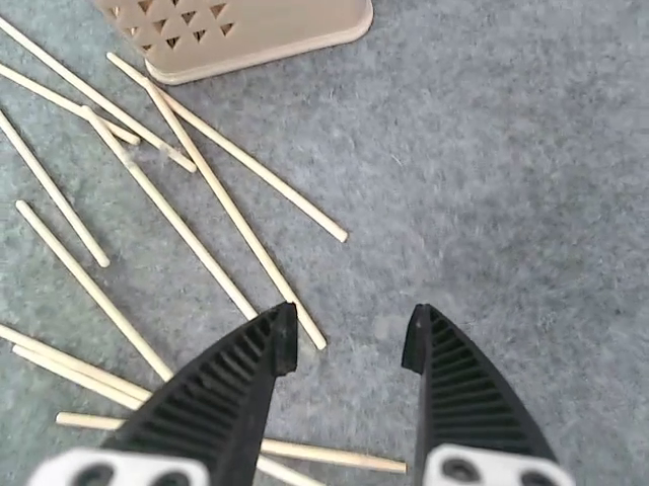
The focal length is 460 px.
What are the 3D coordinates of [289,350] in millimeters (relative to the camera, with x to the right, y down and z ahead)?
(-12, 28, 121)

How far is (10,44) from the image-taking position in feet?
0.992

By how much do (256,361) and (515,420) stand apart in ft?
0.184

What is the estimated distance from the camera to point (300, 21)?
0.839ft

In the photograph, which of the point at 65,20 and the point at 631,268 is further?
the point at 65,20

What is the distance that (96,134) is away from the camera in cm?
28.4

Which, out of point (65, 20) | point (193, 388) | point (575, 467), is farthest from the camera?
point (65, 20)

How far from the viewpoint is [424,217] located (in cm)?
25.3

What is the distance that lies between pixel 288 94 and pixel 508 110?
0.128m

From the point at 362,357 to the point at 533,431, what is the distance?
16.3cm

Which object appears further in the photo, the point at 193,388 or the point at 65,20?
the point at 65,20

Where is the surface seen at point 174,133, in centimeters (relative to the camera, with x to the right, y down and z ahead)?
(-9.6, -6.7, 27.6)

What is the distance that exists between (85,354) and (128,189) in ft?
0.322

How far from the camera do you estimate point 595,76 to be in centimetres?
25.6

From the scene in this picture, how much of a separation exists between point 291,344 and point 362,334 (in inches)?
5.04

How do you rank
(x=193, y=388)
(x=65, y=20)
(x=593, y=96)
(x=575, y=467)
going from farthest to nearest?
(x=65, y=20) > (x=593, y=96) > (x=575, y=467) > (x=193, y=388)

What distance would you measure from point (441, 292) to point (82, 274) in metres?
0.204

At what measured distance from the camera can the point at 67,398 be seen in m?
0.256

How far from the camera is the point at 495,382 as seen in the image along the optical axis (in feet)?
0.315

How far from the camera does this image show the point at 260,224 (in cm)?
26.3

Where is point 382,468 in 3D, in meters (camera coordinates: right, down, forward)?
(0.025, 0.113, 0.231)

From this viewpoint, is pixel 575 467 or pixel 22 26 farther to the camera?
pixel 22 26

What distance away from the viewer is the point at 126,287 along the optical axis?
0.868 ft
